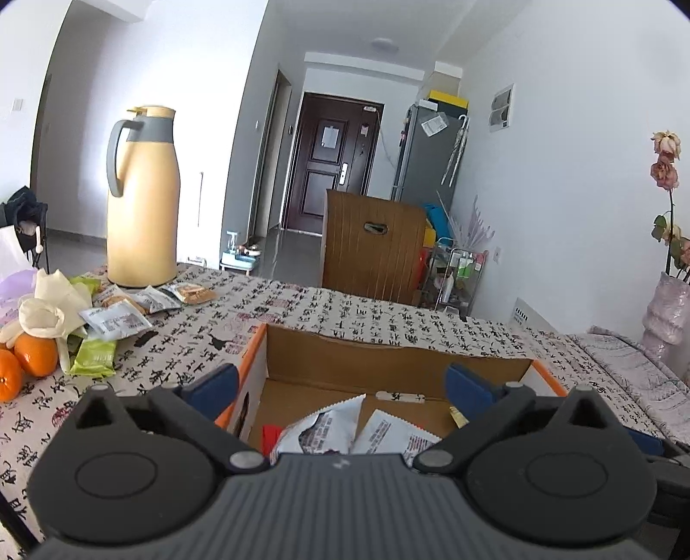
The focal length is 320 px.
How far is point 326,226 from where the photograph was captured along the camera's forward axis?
1085mm

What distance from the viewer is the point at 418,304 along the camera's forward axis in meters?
2.098

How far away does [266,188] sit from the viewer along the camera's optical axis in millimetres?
3732

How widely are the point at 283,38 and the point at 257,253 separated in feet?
7.786

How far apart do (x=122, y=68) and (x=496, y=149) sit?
3477 mm

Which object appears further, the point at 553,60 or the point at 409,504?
the point at 553,60

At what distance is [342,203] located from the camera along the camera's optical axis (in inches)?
43.44

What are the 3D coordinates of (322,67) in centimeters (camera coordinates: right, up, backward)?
(-29.2, 318.1, -389.0)

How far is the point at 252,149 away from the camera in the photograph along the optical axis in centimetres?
286.5

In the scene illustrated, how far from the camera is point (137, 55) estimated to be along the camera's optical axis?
202.3 centimetres

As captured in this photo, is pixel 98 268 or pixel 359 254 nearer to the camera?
pixel 98 268

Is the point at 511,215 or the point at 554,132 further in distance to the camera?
the point at 511,215

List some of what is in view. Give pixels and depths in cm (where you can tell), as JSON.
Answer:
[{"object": "red packet", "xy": [271, 435]}, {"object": "table", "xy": [345, 310], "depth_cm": 56.4}, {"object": "tall yellow thermos jug", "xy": [142, 202], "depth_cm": 43.7}]

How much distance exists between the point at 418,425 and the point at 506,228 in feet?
5.775

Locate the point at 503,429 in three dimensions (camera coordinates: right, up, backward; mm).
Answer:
(41, -36, -69)

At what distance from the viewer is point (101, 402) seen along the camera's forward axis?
0.229 ft

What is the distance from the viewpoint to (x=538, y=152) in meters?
1.402

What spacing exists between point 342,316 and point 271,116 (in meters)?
3.566
